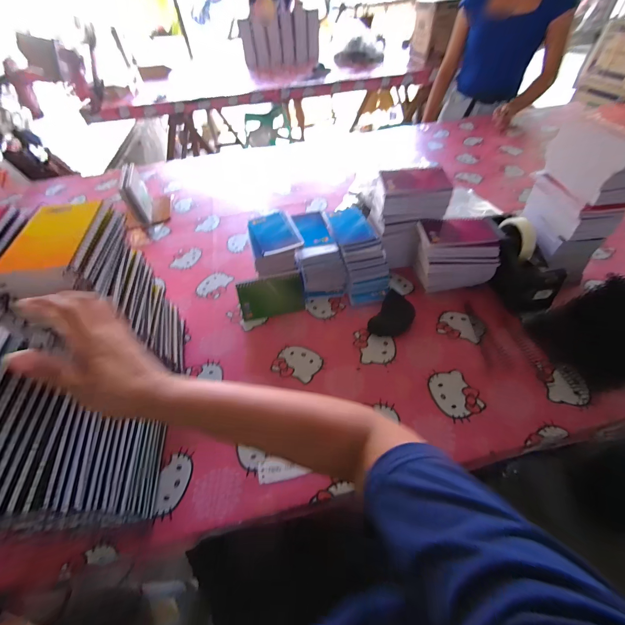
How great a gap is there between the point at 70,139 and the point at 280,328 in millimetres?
2077

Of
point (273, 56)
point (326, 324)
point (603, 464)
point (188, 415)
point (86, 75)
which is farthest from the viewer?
point (273, 56)

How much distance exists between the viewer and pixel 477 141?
1096 millimetres

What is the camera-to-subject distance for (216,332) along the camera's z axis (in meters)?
0.59

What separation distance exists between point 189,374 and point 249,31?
2.62 metres

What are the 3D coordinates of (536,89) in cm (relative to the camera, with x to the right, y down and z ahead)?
(87.2, -86.8, 114.3)

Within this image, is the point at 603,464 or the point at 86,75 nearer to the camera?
the point at 603,464

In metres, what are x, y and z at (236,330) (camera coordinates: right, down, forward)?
(-0.153, 0.036, 0.590)

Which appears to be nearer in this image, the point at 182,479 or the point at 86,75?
the point at 182,479

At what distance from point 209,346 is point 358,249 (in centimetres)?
35.4

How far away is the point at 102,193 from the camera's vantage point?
106.7cm

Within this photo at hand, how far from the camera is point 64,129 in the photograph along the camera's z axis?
169.9 cm

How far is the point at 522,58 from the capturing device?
1177 millimetres

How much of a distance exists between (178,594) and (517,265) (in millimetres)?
1067

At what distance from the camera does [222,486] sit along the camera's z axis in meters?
0.42

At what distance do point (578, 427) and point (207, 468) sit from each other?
562mm

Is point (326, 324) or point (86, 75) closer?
point (326, 324)

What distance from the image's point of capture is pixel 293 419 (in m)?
0.32

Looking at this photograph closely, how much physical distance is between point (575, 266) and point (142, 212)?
103.9 cm

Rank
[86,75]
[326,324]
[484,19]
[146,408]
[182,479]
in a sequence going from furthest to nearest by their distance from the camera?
[86,75] > [484,19] > [326,324] > [182,479] > [146,408]

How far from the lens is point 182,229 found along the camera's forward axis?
2.752 ft

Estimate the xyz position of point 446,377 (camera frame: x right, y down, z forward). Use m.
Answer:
(0.229, 0.110, 0.500)

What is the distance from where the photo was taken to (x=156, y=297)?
496 millimetres
